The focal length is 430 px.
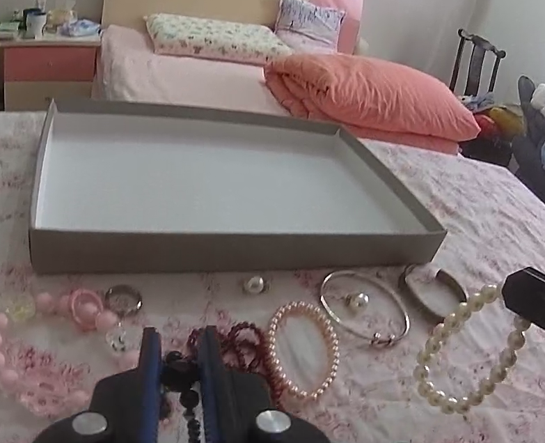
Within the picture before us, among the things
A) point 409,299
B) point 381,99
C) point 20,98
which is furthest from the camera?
point 20,98

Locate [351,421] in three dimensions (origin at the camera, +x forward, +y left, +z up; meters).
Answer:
(0.219, -0.048, -0.110)

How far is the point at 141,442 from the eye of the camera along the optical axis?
67 millimetres

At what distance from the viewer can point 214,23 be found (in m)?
1.995

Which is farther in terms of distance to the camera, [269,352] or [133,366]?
[269,352]

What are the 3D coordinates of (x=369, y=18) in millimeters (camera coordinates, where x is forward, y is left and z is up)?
(2571, -695, 1323)

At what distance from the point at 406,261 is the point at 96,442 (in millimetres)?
331

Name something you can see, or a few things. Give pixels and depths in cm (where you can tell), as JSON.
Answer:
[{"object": "pearl earring", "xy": [255, 284], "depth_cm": 27.7}, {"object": "pink bead necklace", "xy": [28, 367]}, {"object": "empty grey tray", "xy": [223, 252], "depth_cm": 27.4}, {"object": "ring", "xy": [124, 299]}, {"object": "black bead bracelet", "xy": [185, 441]}, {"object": "pink pearl bracelet", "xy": [303, 350]}]

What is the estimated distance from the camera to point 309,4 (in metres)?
2.172

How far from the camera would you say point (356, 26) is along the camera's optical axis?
7.991 ft

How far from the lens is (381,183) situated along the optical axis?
441 millimetres

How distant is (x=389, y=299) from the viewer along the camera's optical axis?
31.7cm

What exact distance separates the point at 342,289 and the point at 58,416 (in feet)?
0.696

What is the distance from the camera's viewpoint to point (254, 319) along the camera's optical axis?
0.263m

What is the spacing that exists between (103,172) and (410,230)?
0.286 m

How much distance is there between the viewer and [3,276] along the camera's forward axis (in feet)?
0.728

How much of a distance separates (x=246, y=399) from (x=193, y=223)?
0.246 metres

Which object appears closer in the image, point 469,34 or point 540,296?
point 540,296
